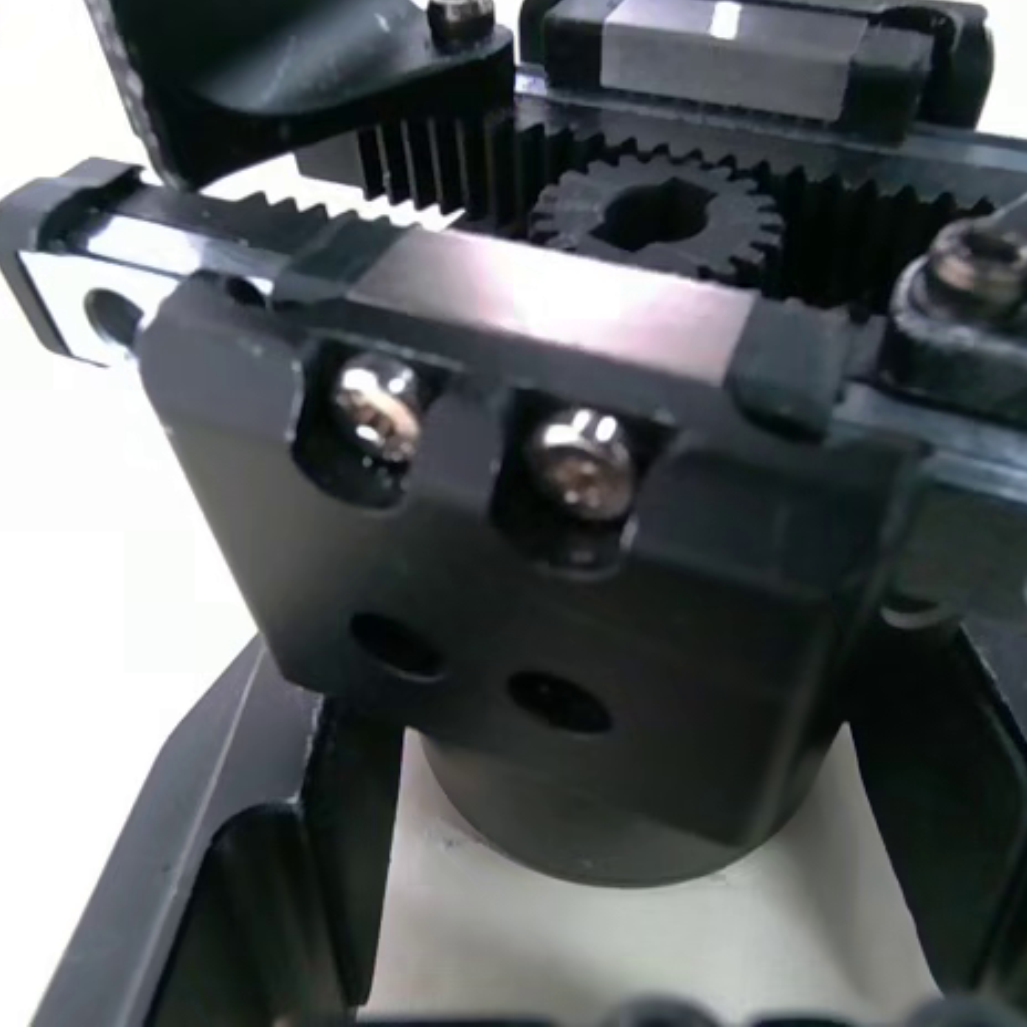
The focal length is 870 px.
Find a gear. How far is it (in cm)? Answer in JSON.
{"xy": [678, 218], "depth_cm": 6.3}
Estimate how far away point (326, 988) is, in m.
0.065
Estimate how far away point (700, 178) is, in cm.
6.1
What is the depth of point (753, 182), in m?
0.061
